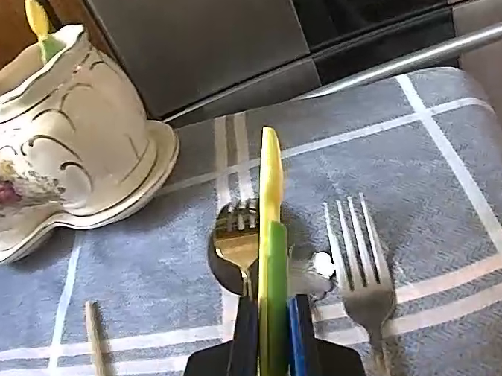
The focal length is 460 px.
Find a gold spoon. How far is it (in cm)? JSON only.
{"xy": [223, 271], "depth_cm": 22.1}
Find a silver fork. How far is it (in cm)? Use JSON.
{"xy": [360, 263], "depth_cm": 20.9}
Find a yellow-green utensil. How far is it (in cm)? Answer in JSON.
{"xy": [272, 249], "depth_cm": 13.3}
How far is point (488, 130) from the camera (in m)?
0.239
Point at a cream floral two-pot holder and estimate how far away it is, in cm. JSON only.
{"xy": [28, 152], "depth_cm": 22.7}
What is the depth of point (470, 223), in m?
0.202
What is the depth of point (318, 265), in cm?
21.3
